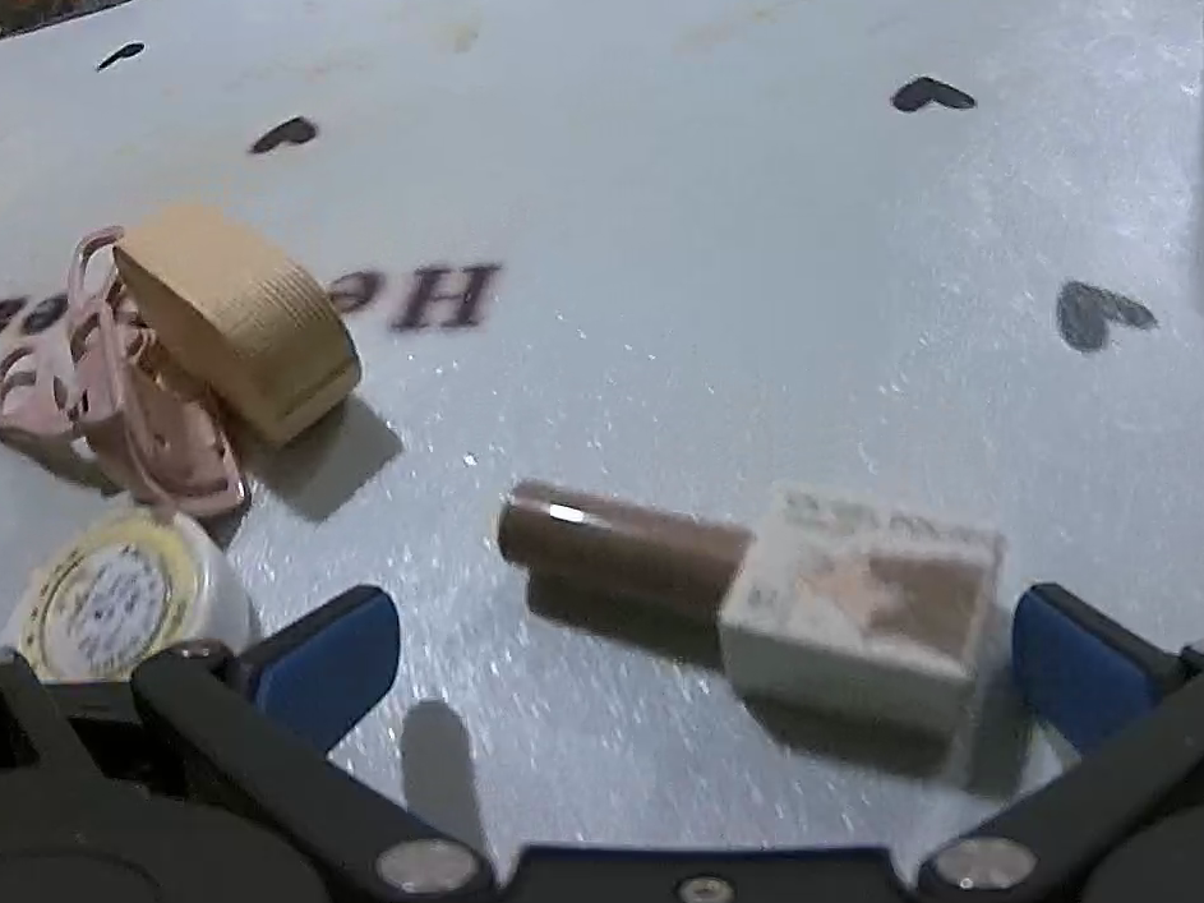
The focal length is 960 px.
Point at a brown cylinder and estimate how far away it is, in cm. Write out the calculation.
Location: (612, 546)
Edge pixels: (610, 593), (630, 503)
Span in pixels = √((630 - 610)² + (593 - 503)²) = 92 px
Actual span ≈ 1.6 cm
Distance = focal length · actual span / span in pixels = 960 · 1.6 / 92 = 16.7 cm
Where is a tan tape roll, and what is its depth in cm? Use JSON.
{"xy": [229, 304], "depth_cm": 18.2}
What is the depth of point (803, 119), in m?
0.293
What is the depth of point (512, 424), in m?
0.204
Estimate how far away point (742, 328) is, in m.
0.221
